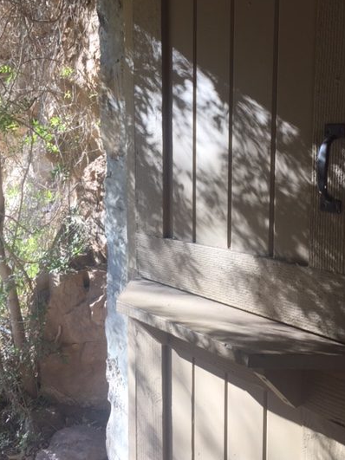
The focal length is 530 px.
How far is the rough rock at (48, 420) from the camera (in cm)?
325.2
